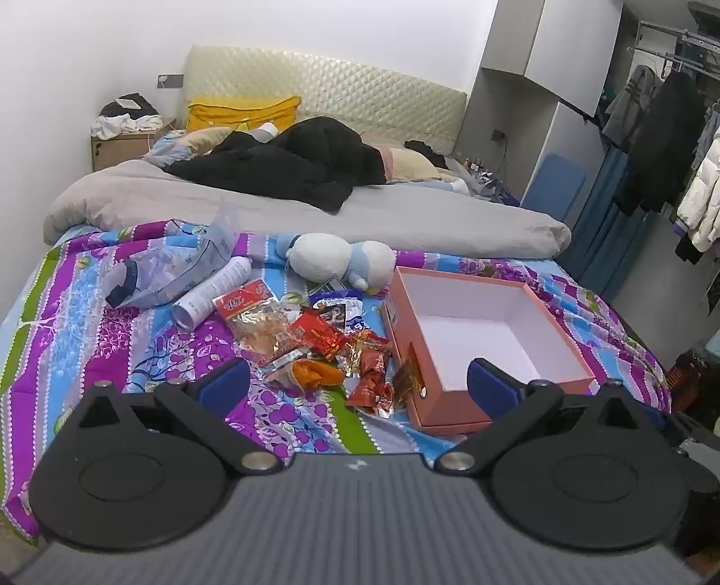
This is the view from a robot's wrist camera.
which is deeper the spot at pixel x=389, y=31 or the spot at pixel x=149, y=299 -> The spot at pixel x=389, y=31.
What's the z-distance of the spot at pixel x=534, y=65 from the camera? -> 150 cm.
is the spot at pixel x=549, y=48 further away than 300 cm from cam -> Nope.
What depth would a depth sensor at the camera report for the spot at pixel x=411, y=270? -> 67 cm.
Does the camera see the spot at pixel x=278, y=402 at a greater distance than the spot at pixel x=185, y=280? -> Nope.
